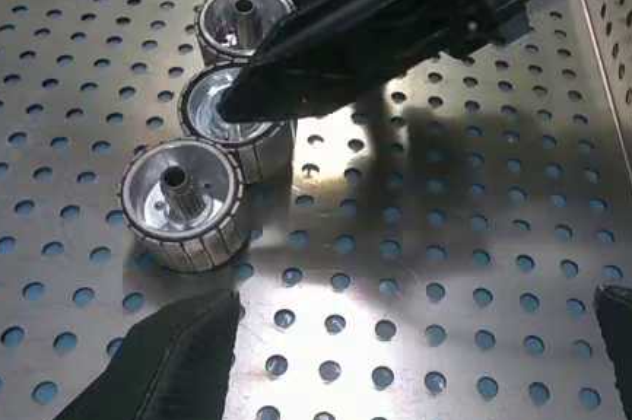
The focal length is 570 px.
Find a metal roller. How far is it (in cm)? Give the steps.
Location: (183, 188)
Edge pixels: (164, 142), (206, 268)
Size in pixels = sqrt((206 - 164)**2 + (268 - 142)**2) = 133 px
True size ~ 4.0 cm
Distance = focal length * true size / size in pixels = 570 * 4.0 / 133 = 17.1 cm
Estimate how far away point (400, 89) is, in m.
0.235
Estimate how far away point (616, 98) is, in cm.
23.9
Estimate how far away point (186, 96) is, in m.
0.185
